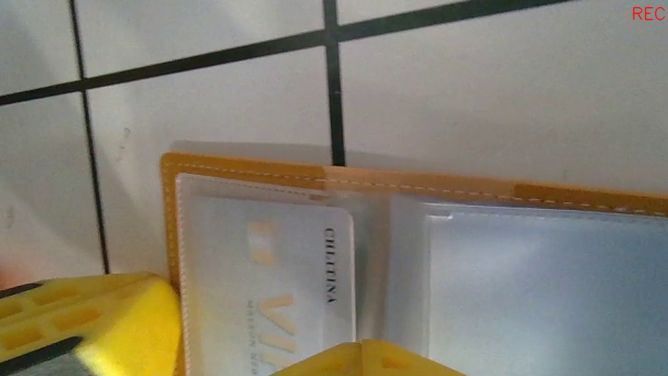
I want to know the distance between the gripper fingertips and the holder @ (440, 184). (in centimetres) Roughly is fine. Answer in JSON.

{"result_cm": 4}

